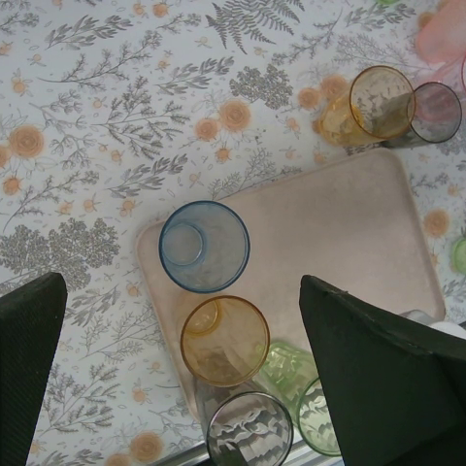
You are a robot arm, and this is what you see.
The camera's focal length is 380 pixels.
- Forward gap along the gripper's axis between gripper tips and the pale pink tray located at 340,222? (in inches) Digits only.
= 10.3
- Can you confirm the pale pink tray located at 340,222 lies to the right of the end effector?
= Yes
